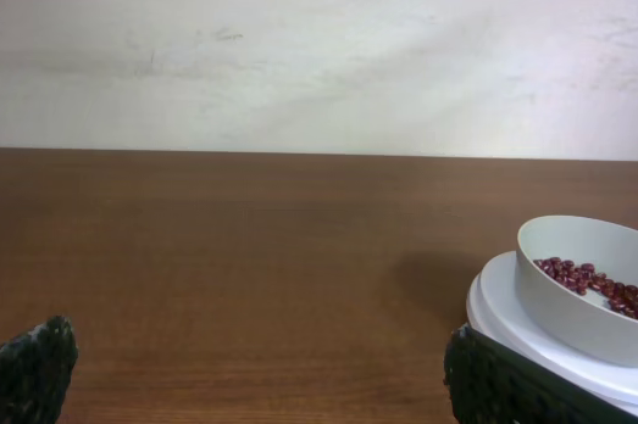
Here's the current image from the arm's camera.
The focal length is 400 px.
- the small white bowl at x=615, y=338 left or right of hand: right
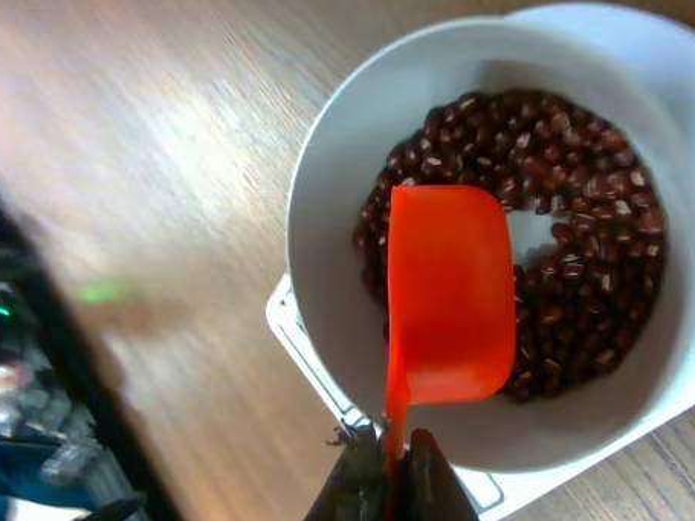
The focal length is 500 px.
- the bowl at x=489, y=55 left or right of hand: right
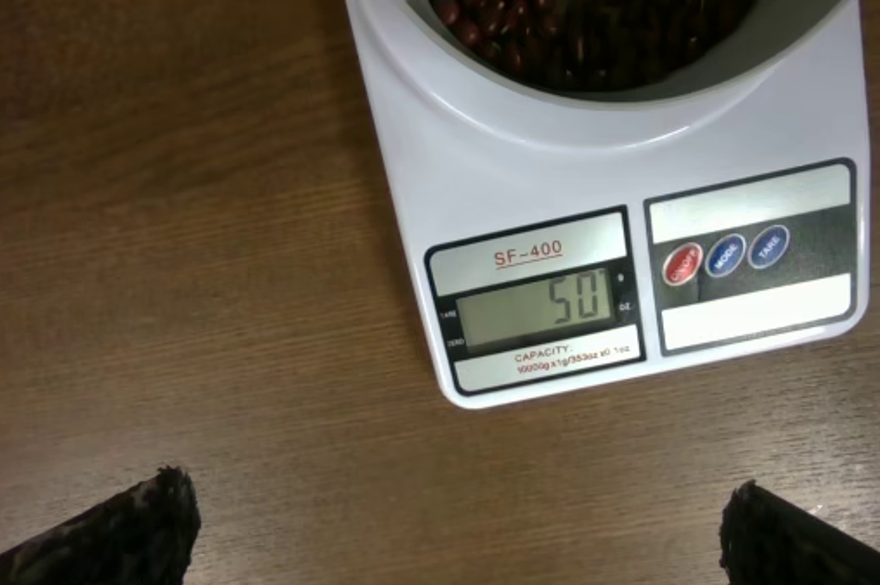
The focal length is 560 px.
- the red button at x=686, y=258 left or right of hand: right
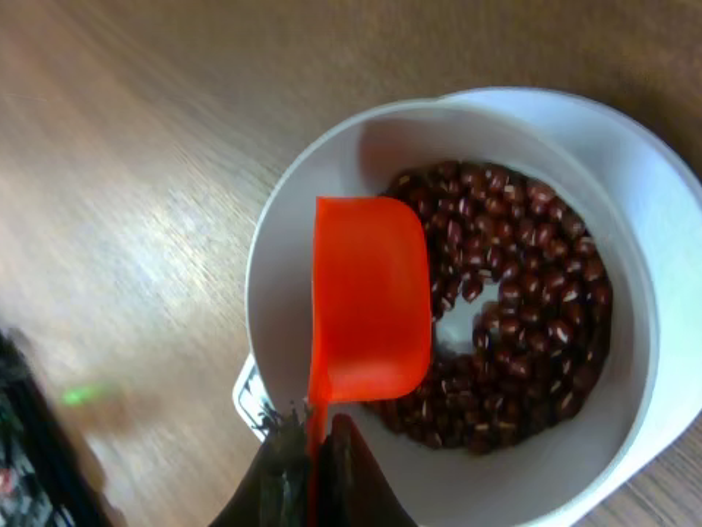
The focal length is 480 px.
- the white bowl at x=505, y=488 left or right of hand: right
